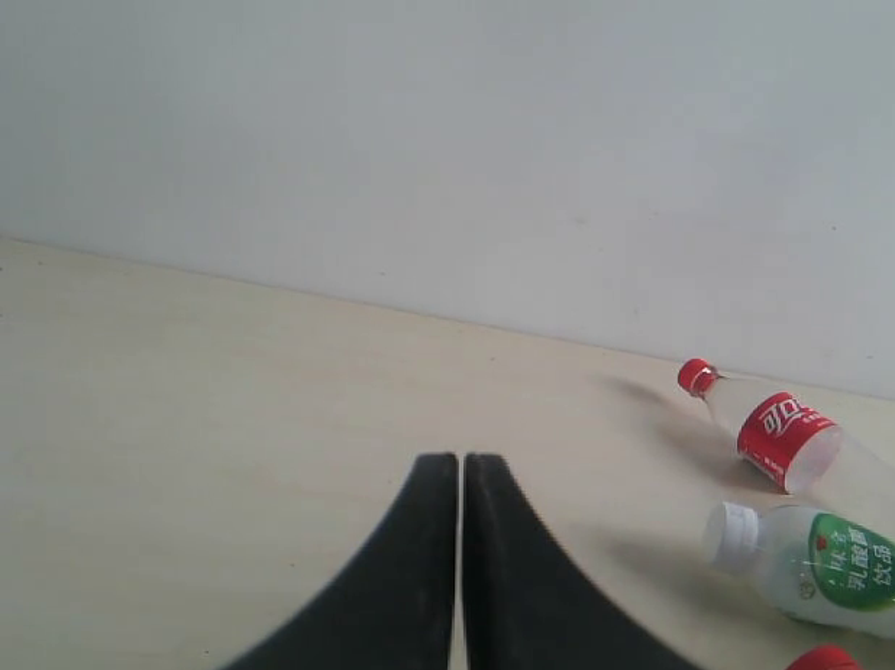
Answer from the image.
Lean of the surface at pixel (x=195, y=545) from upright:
90°
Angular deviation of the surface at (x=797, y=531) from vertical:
57°
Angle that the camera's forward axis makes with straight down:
64°
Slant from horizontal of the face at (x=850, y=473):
1°
